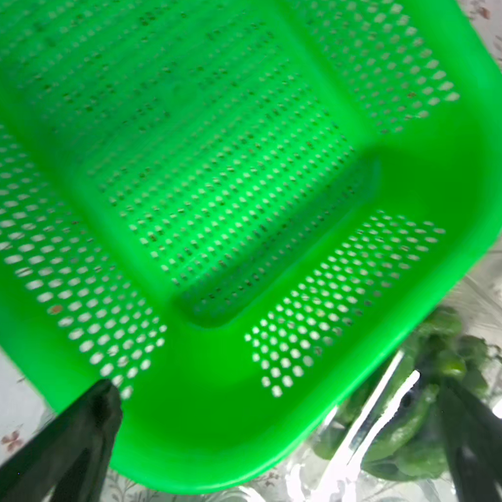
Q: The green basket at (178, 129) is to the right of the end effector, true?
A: nope
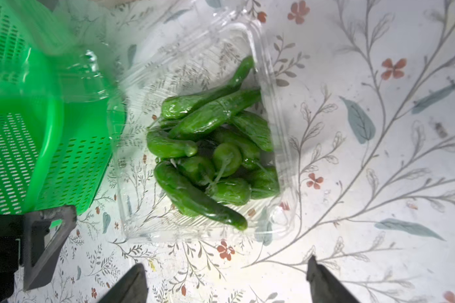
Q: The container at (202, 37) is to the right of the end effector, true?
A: nope
